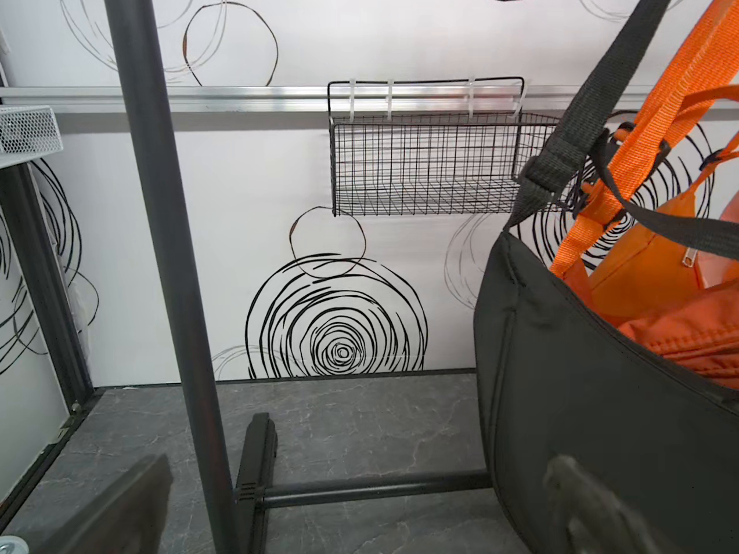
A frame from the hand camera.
For the fingertips to meet the strap at <552, 167>, what sideways, vertical and forward/back shift is required?
=> Right by 0.116 meters, up by 0.024 meters, forward by 0.163 meters
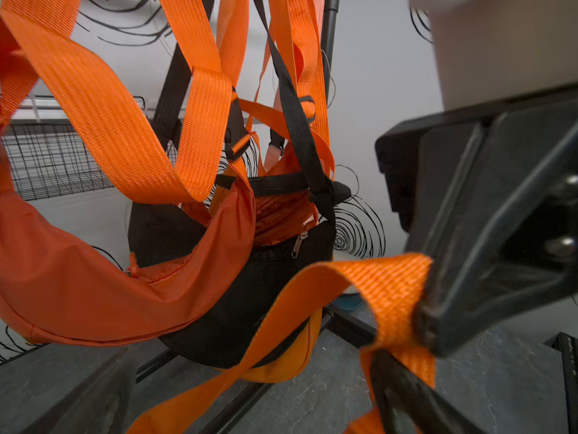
For the fingertips to meet the black buckle at <235, 131>, what sideways, vertical and forward/back shift is required?
=> Left by 0.020 meters, up by 0.048 meters, forward by 0.219 meters
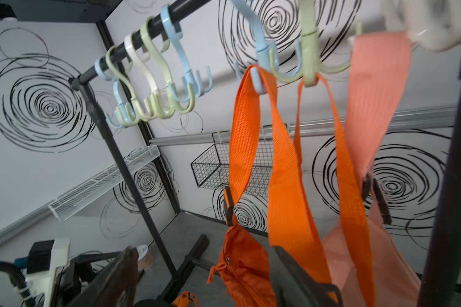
For the fingertips to meet the blue hook at <173, 29>, what sideways, vertical and forward/back shift is required?
=> Left by 0.041 meters, up by 0.118 meters, forward by 0.198 meters
